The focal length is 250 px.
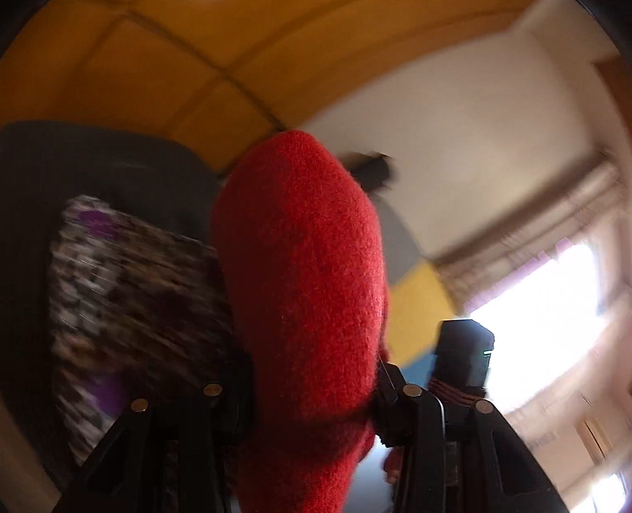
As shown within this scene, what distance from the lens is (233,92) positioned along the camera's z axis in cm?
57.2

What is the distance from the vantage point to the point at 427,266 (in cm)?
115.6

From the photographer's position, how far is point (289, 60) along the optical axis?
1.922 ft

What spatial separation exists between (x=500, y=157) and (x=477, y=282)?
2.473 feet

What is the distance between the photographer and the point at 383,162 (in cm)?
112.6

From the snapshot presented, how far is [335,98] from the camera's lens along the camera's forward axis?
0.974m

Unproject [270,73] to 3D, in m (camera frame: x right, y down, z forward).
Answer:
(-0.128, -0.545, 0.595)

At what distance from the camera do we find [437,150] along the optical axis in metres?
1.180

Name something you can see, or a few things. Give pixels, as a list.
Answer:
- dark desk [112,169]
- red sweater [301,275]

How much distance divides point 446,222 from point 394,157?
44.9cm

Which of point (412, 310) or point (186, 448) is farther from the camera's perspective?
point (412, 310)

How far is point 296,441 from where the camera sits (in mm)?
68

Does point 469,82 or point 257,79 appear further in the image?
point 469,82

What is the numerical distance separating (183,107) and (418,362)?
1.416 metres

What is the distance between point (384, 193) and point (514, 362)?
1.657 metres

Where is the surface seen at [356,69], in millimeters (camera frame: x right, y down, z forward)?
(167, -773, 823)

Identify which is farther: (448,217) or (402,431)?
(448,217)

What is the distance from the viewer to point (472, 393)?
193 mm
